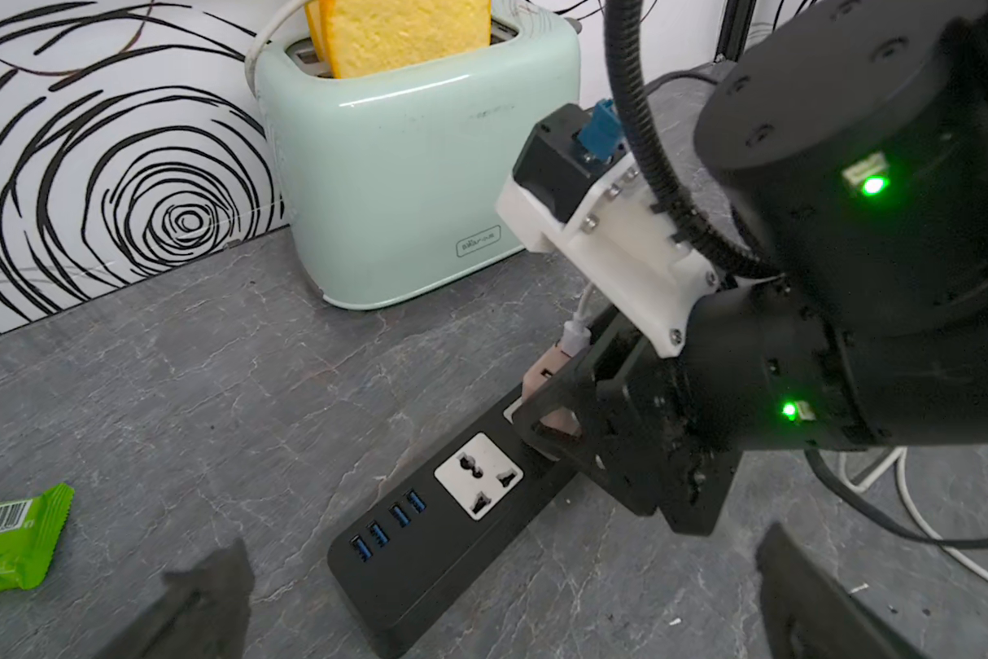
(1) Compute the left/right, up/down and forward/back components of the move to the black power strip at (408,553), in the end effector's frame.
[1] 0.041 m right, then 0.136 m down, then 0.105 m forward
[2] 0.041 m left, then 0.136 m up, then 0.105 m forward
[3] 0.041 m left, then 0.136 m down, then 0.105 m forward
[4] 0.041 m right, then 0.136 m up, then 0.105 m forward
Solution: [3] 0.041 m left, then 0.136 m down, then 0.105 m forward
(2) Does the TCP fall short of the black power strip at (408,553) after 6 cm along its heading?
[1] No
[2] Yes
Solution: [2] Yes
